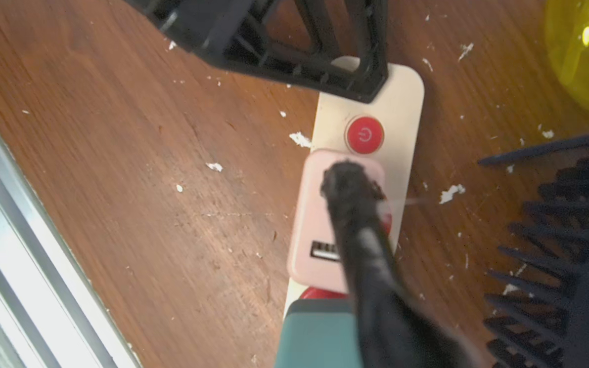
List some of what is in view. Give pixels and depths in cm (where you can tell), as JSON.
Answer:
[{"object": "red button", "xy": [365, 136], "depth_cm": 16.2}, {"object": "pink adapter", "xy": [319, 222]}, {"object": "blurred cable", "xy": [373, 279]}]

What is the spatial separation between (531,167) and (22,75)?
28.2 cm

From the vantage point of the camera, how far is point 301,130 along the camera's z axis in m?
0.180

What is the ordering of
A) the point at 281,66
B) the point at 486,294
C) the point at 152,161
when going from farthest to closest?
the point at 152,161 → the point at 486,294 → the point at 281,66

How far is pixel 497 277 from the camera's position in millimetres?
156

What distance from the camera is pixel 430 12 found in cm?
16.6

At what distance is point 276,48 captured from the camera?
114 mm

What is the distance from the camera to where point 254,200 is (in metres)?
0.183

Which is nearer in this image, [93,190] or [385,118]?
[385,118]

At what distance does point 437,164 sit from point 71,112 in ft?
0.673

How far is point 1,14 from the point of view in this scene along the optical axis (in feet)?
0.669

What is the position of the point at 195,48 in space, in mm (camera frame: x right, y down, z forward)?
(-26, -33, 91)

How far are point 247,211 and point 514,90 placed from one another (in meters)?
0.147

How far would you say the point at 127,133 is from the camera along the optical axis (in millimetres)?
194

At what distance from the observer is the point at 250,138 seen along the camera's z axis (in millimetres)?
184

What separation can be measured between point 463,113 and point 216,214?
0.453 ft

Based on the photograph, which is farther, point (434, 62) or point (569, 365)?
point (434, 62)

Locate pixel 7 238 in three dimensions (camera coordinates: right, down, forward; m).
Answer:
(-0.171, 0.031, 0.203)
